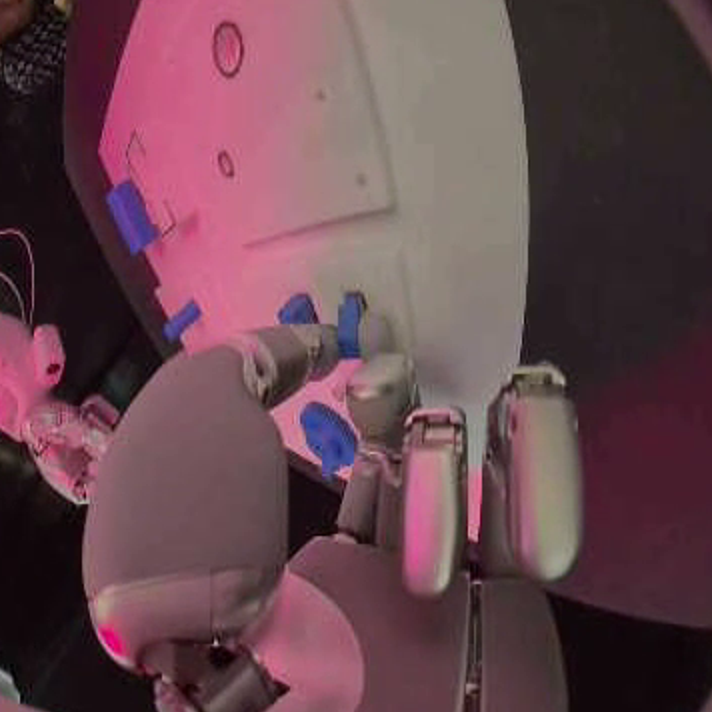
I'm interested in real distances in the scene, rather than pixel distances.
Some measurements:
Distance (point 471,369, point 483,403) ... 1.9 cm
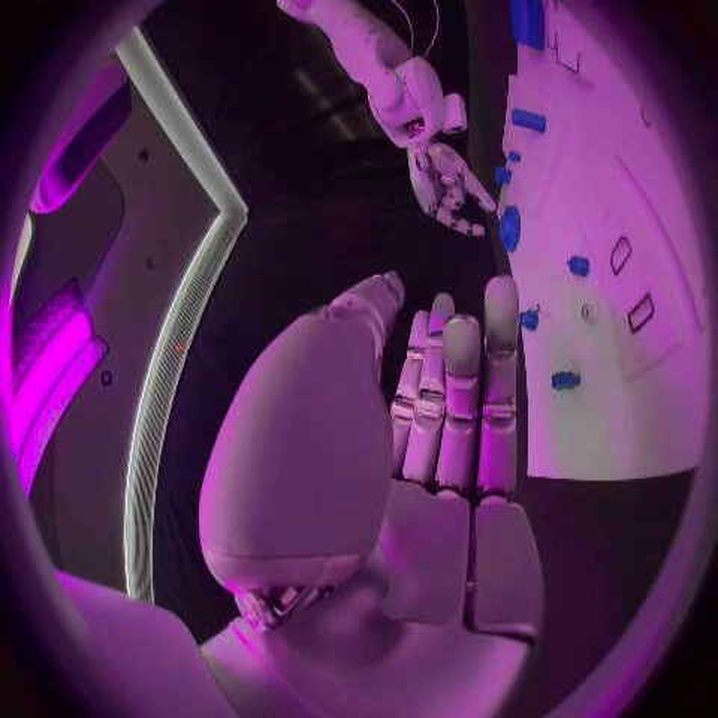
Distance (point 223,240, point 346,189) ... 90.7 cm
